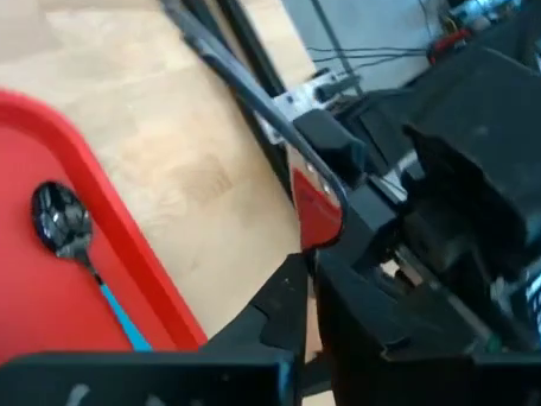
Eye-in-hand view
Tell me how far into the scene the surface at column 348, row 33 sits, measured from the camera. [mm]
2260 millimeters

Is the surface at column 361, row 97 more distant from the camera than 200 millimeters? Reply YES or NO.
YES

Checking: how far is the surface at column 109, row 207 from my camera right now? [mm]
318 millimeters

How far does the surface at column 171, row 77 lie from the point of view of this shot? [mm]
412 millimeters

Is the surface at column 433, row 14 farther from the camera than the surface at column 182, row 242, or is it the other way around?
the surface at column 433, row 14

